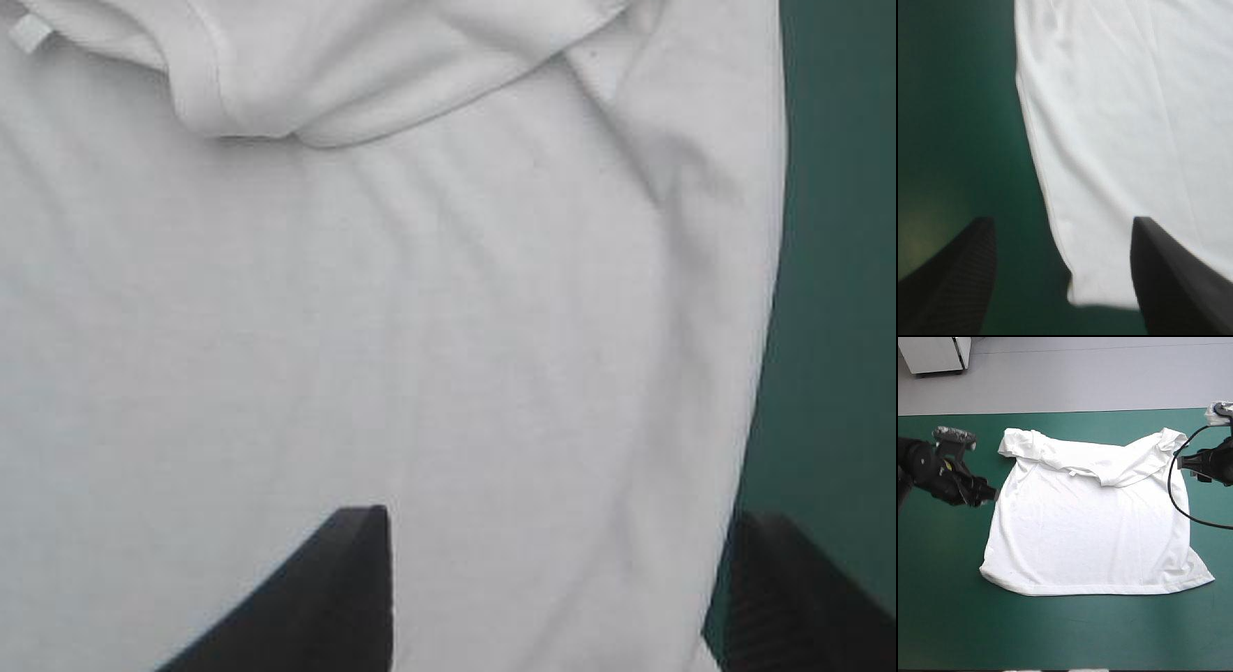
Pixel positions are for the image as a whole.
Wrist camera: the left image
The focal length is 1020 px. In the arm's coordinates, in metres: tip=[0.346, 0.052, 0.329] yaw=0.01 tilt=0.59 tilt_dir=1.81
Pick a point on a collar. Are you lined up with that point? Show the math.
Collar: pixel (178, 56)
Where the gripper would land: (651, 555)
Offset right in the picture ~ -0.173 m
Offset up in the picture ~ 0.177 m
Picture right, in the arm's axes = (cos(yaw), sin(yaw)) = (cos(0.01), sin(0.01)) = (1.000, 0.010)
Picture up, in the arm's axes = (-sin(yaw), cos(yaw)) = (-0.010, 1.000)
Move = offset right * picture right + offset up * picture up = -0.173 * (1.000, 0.010) + 0.177 * (-0.010, 1.000) = (-0.175, 0.175) m
Goal = tip + move = (0.346, 0.052) + (-0.175, 0.175) = (0.171, 0.227) m
Length of the move = sqrt((-0.175)**2 + 0.175**2) = 0.247 m
Lined up (within 0.02 m)? 0.247 >= 0.02, so no
